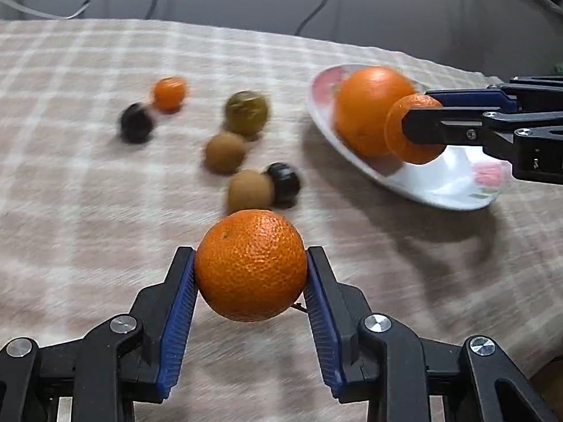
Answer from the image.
- Of the large orange at column 249, row 265 and the dark fruit at column 136, row 124, which is smaller once you account for perspective?
- the dark fruit
- State whether the large orange at column 249, row 265 lies to the right or left of the dark fruit at column 136, row 124 as seen in the image.
- right
- To reach the dark fruit at column 136, row 124, which vertical direction in the picture must the large orange at column 249, row 265 travel?
- up
- To end up at the large orange at column 249, row 265, does the dark fruit at column 136, row 124 have to move farther from the camera or closer to it?
- closer
